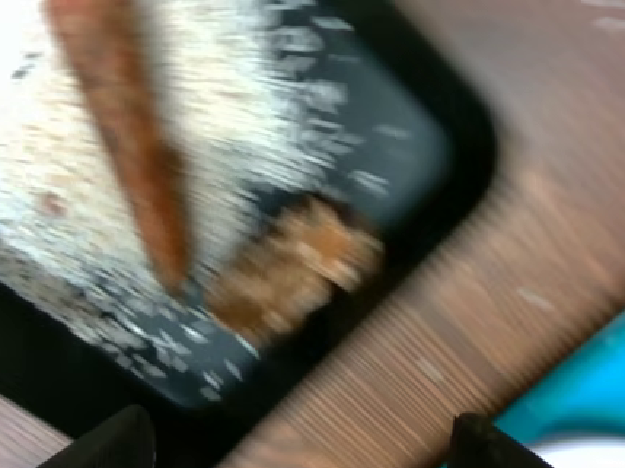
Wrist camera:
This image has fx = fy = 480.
Input: After a left-right mirror of this image, would the sausage seen at (x=95, y=29) sit in the right or left half?
Output: right
Input: Would the sausage seen at (x=95, y=29) sit on the right once the photo is rotated through 180 degrees?
Output: yes
